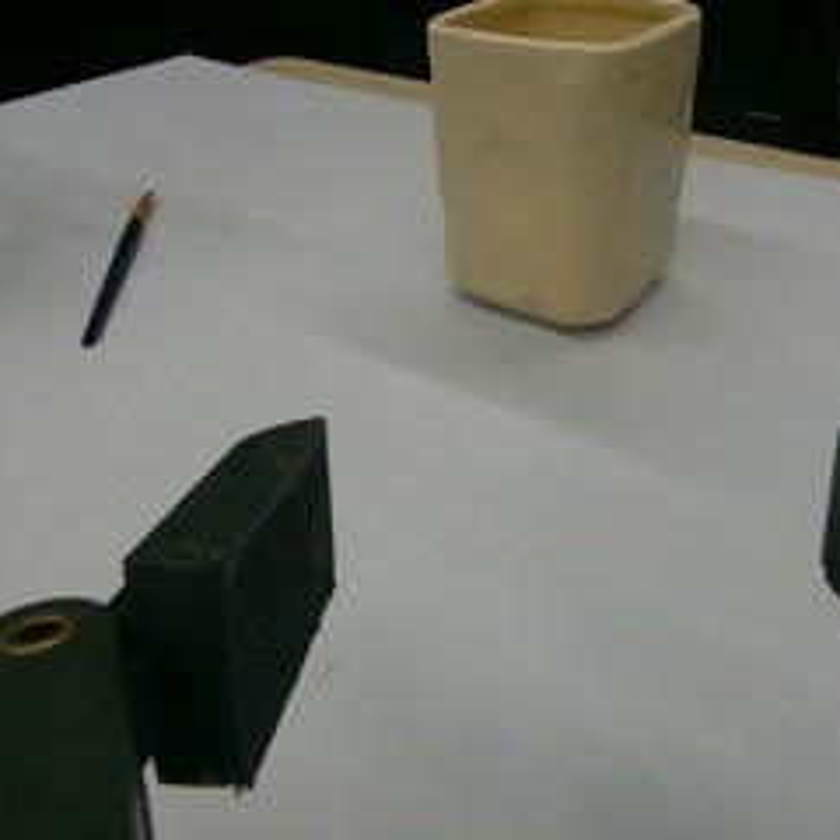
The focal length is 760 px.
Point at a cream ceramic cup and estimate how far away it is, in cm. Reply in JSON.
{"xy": [561, 75], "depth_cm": 24.4}
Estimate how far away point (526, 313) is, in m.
0.314
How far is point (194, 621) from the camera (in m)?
0.066
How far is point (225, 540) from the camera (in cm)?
6.9
